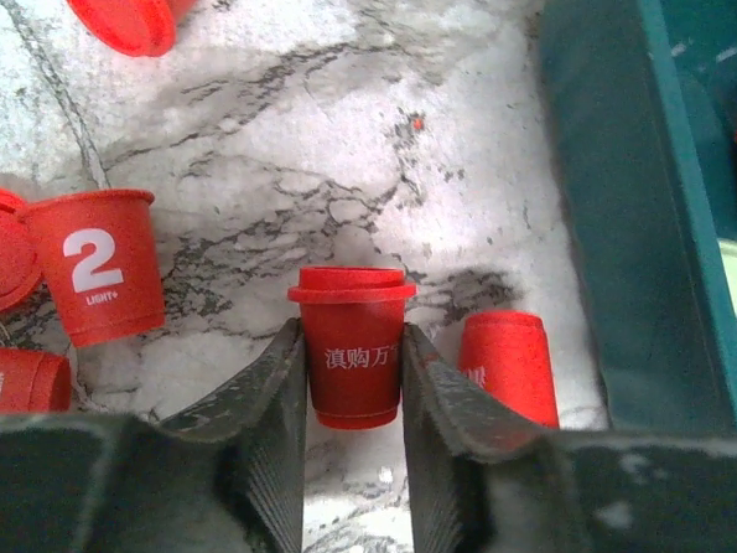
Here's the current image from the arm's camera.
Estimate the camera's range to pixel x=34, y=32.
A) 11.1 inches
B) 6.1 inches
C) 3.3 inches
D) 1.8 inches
B)

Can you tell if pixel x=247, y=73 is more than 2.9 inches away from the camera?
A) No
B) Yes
B)

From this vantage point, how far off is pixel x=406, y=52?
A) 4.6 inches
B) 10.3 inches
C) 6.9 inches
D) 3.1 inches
C)

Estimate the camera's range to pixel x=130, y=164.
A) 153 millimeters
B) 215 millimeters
A)

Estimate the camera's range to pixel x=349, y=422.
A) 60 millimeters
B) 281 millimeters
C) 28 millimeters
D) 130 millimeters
D)

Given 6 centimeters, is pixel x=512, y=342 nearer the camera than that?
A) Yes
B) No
B)

